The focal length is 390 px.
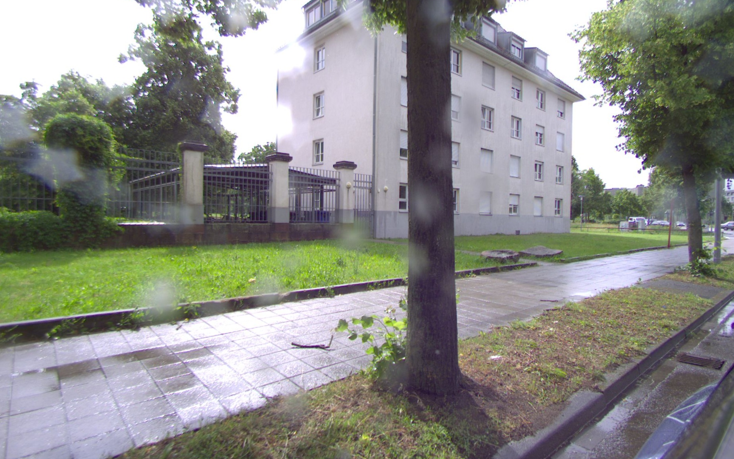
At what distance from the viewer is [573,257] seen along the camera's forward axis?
13117 mm

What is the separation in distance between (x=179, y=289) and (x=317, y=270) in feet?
8.86

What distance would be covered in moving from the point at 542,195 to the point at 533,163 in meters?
2.67

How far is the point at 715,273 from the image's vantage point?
10.3 meters

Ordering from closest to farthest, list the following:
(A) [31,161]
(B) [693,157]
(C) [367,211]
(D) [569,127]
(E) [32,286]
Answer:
(E) [32,286], (B) [693,157], (A) [31,161], (C) [367,211], (D) [569,127]

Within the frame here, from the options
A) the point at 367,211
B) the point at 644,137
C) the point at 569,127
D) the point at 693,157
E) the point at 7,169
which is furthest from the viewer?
the point at 569,127

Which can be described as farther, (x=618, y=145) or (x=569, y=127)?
(x=569, y=127)

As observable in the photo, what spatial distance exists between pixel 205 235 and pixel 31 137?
18.0ft

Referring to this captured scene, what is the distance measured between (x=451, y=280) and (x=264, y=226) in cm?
922

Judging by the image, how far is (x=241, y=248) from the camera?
12.8 meters

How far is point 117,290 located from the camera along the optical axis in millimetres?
6220

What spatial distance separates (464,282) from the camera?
323 inches

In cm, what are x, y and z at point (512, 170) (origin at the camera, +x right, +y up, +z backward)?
(1034, 408, -2815)

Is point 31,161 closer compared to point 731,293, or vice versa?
point 731,293

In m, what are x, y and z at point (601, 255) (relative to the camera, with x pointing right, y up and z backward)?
(8.66, -0.90, -14.68)

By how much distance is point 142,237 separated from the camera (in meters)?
12.7

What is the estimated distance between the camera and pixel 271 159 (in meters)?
15.9

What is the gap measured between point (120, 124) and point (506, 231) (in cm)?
2844

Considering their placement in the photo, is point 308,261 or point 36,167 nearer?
point 308,261

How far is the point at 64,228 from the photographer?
36.9 ft

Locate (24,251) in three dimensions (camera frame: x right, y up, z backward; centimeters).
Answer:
(-934, -58, -1065)

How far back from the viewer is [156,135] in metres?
29.0

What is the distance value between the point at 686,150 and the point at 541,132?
2265 centimetres
